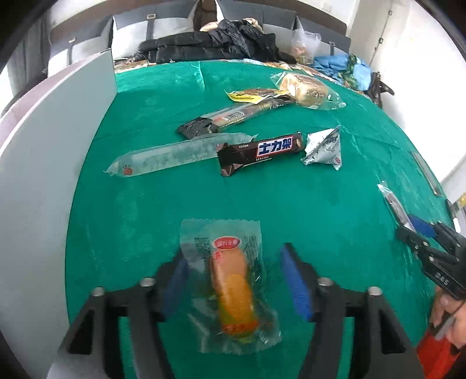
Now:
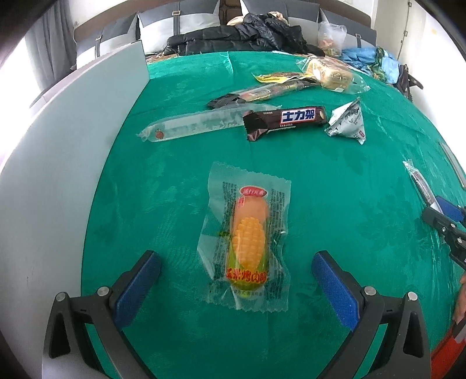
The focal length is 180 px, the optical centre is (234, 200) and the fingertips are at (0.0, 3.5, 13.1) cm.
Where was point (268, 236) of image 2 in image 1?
[251, 286]
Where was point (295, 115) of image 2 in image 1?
[272, 147]
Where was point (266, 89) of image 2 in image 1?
[240, 112]
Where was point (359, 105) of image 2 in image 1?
[337, 133]
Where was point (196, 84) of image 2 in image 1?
[165, 101]
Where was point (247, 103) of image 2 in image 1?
[220, 132]
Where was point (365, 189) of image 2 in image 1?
[341, 220]
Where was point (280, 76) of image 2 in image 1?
[254, 95]
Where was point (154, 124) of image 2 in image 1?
[122, 159]
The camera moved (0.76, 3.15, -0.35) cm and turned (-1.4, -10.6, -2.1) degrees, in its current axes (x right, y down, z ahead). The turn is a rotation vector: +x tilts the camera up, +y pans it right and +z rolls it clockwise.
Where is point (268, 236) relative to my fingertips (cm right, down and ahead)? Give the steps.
Same point in image 1: (251, 286)
Lens distortion: too large to triangulate
Estimated depth ~ 11.2 cm
Right of the camera = (x - centre x) * depth / focal length = (268 - 234) * 11.2 / 180 = 2.1 cm
Down from the camera = (y - centre y) * depth / focal length = (236 - 200) * 11.2 / 180 = 2.2 cm
From the fingertips = (right, down, depth) - fingertips = (2.1, 2.2, 11.2) - (0.0, 3.5, 13.1) = (2.1, -1.3, -1.9) cm
Is that point where the fingertips would close? maybe
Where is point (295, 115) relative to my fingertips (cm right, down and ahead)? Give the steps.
Same point in image 1: (272, 147)
Lens distortion: too large to triangulate
Estimated depth ~ 16.4 cm
Right of the camera ~ 6.3 cm
Down from the camera ~ -8.8 cm
From the fingertips = (right, down, depth) - fingertips = (6.3, -8.8, 16.4) - (0.0, 3.5, 13.1) = (6.3, -12.3, 3.3) cm
Is that point where the fingertips would close? no
